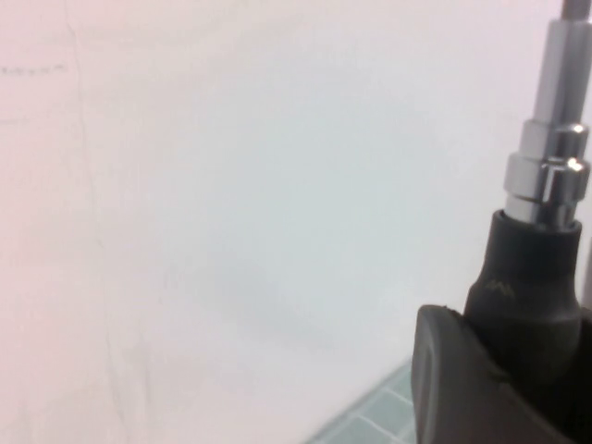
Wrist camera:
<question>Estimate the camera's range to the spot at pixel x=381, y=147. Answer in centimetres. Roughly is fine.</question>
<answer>approx. 46 centimetres</answer>
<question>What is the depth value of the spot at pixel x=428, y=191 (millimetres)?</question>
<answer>approx. 525 millimetres</answer>
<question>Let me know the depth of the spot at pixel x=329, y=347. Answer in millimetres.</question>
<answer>approx. 463 millimetres</answer>
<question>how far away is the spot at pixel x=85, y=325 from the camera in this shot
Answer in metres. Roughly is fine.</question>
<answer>approx. 0.30 metres</answer>
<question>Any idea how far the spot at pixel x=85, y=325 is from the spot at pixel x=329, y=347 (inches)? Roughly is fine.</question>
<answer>approx. 9 inches</answer>
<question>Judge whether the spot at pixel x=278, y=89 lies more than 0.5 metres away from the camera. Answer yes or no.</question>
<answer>no</answer>
